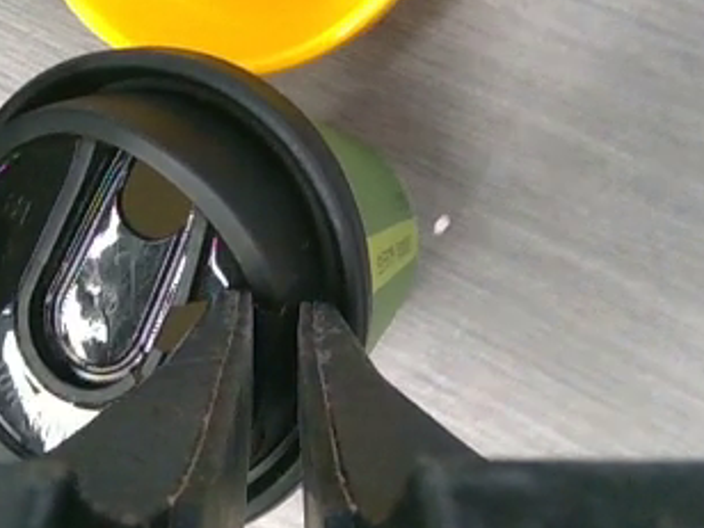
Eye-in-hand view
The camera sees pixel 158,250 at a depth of 15 centimeters.
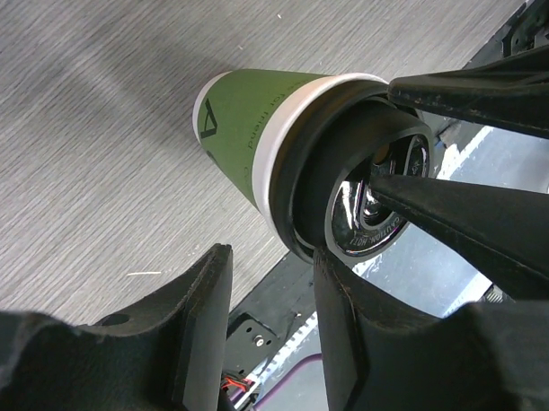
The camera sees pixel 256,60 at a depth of 24 centimeters.
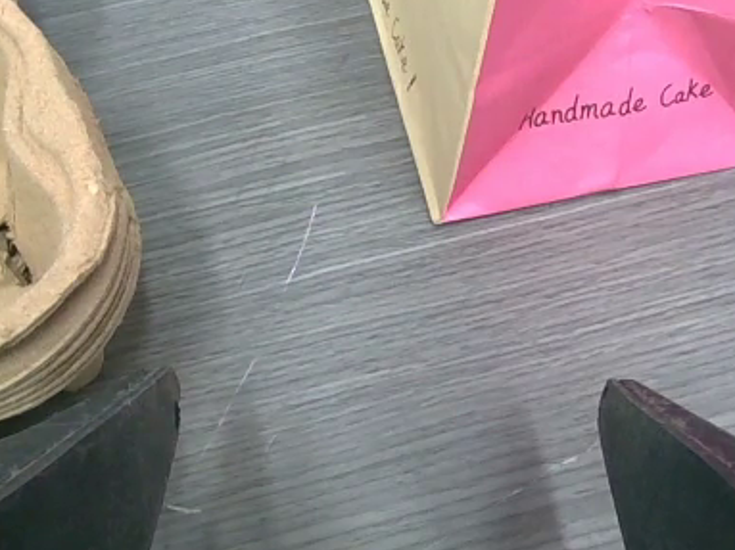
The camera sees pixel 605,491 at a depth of 18 centimeters.
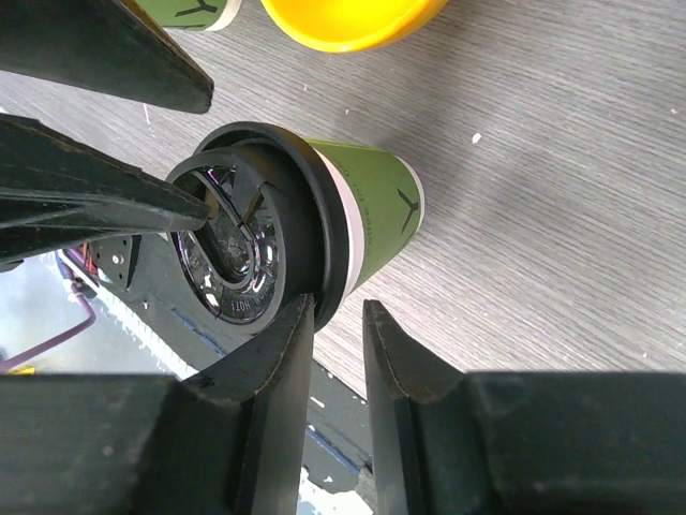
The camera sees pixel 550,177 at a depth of 20 centimeters.
